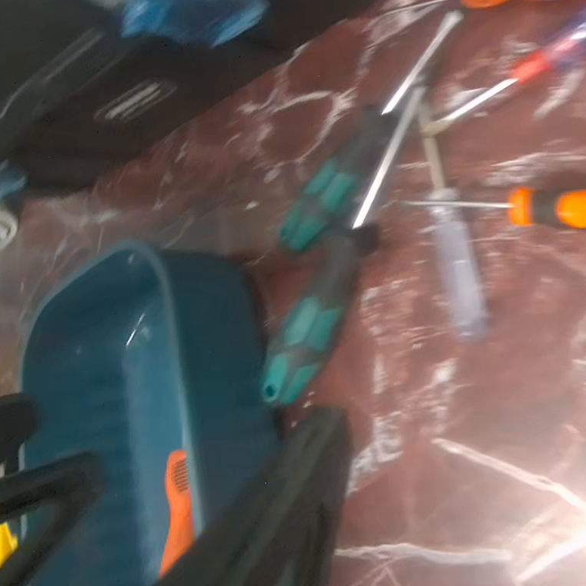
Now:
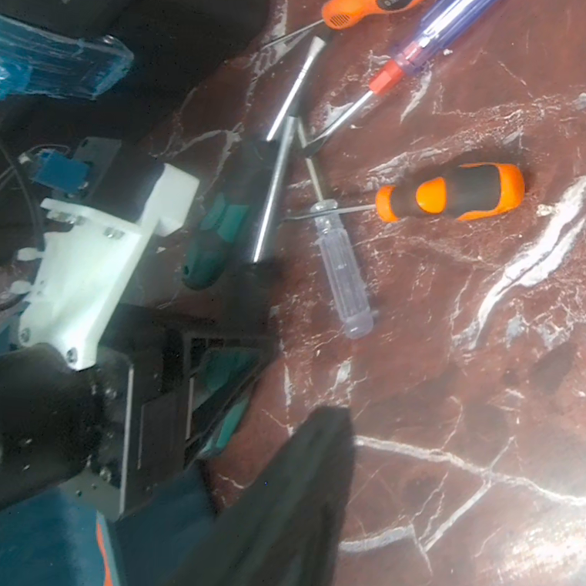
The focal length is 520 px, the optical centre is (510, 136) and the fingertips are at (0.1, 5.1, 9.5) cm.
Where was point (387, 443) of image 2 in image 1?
[486, 458]
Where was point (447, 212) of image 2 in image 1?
out of view
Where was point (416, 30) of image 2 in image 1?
[572, 22]
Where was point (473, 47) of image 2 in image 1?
out of view
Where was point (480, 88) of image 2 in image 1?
out of view
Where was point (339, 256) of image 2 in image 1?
[456, 251]
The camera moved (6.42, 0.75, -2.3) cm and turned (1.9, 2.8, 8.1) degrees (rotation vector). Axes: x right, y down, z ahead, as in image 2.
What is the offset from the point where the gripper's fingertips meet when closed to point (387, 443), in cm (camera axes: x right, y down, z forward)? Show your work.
Match in image 1: (486, 458)
Lens distortion: small
Without the rotation = (486, 458) rotated by (-1.9, -2.8, -8.1) degrees = (508, 485)
Shift in x = 508 - 387 = 121 px
Pixels from centre = 508 - 510 = -2 px
Depth = (focal length · move right - pixels from centre · move ahead) / shift = (520 · 6.42 - (-2) · (-2.3)) / 121 = (3338.4 - 4.6) / 121 = 3333.8 / 121 = 27.6 cm
Right of the camera ≈ -6.5 cm
Down from the camera ≈ 15.2 cm
From the fingertips = (right, down, depth) - fingertips = (-6.5, 15.2, 27.6) - (0.1, 5.1, 9.5) = (-6.6, 10.1, 18.1) cm
Between the fingers? no
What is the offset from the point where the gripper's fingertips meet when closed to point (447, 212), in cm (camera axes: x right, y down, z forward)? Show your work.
Match in image 1: out of view, so can't triangulate
Depth by eye ≈ 25.7 cm
Right of the camera ≈ -3.1 cm
Down from the camera ≈ 3.5 cm
From the fingertips = (right, down, depth) - fingertips = (-3.1, 3.5, 25.7) - (0.1, 5.1, 9.5) = (-3.2, -1.6, 16.2) cm
Between the fingers? no
